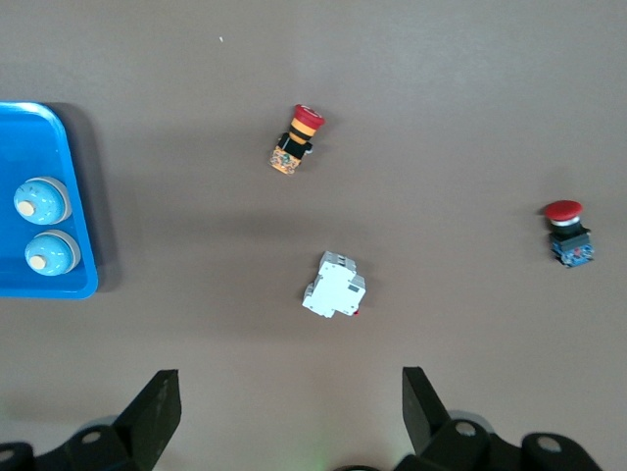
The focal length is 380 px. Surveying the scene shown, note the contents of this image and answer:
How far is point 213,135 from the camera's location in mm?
469

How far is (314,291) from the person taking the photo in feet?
1.631

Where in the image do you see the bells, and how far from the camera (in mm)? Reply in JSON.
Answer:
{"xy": [41, 200], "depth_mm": 475}

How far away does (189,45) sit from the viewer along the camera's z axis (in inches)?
17.09

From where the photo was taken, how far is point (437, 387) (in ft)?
1.910

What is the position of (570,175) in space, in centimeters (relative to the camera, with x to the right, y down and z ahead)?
(31.0, -7.5, 45.6)

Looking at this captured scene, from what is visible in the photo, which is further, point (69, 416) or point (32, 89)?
point (69, 416)

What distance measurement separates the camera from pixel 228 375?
602 mm

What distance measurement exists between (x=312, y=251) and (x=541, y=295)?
0.320m

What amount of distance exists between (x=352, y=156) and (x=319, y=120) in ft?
0.213

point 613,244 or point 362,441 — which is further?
point 362,441

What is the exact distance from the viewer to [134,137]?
47.7 centimetres

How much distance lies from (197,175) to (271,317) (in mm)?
227

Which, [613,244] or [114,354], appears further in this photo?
[114,354]

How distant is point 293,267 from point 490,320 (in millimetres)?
289

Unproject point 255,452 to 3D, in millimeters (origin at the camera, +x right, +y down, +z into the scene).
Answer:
(-106, 379, 661)

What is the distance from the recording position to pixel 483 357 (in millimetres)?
557

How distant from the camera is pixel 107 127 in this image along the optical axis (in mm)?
474
